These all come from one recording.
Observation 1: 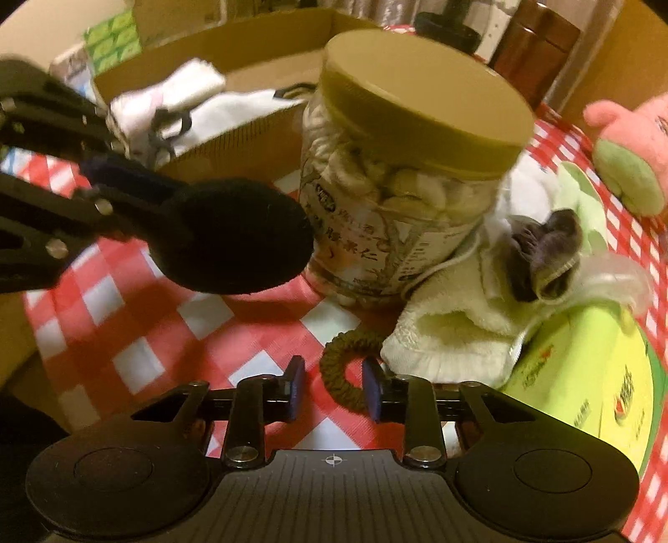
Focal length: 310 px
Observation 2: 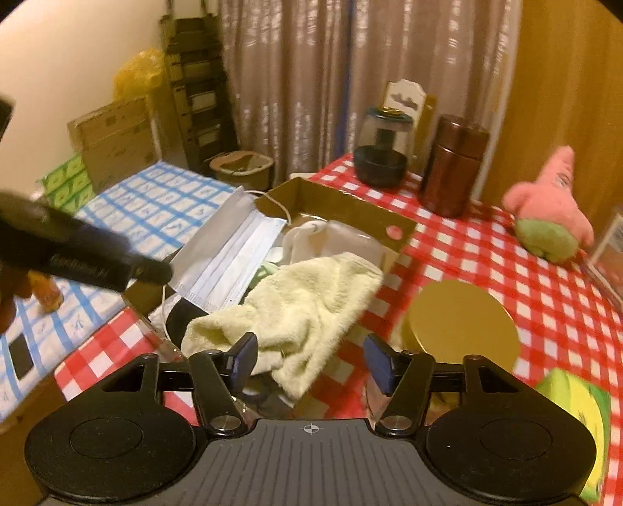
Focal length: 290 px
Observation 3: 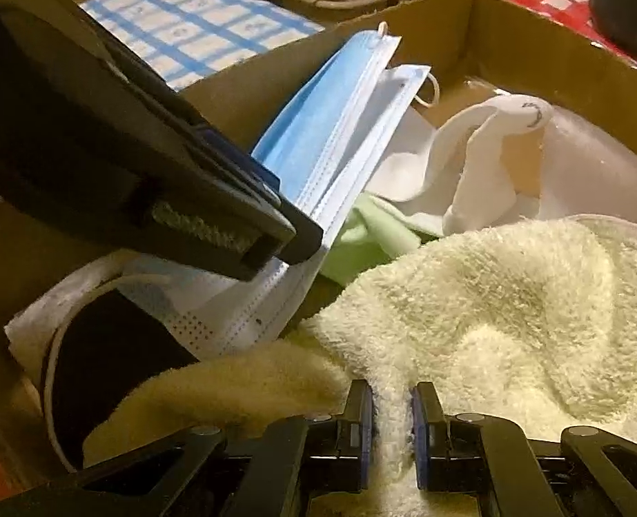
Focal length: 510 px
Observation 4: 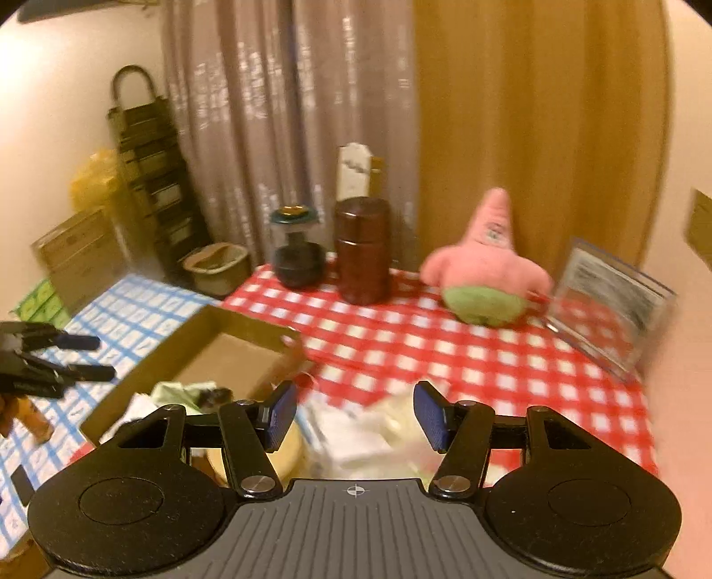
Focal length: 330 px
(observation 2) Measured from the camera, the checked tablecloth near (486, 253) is 454mm away.
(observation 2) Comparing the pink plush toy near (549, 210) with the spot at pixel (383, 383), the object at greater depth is the pink plush toy near (549, 210).
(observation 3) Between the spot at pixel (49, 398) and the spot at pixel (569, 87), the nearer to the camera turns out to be the spot at pixel (49, 398).
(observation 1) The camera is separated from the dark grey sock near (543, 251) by 123mm.
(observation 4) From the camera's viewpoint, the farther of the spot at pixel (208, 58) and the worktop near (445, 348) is the spot at pixel (208, 58).
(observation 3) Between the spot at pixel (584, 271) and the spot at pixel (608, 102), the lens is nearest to the spot at pixel (584, 271).
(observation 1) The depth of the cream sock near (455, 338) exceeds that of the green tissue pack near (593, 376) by 59mm.
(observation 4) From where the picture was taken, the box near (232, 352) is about 560mm away.
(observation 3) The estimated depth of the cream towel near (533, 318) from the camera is 140mm.
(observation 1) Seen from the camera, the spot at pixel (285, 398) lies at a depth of 94mm.
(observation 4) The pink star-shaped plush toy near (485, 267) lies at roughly 518mm from the camera.
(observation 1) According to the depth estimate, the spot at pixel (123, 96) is 214mm from the camera.
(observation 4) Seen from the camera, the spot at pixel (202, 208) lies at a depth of 2136mm.
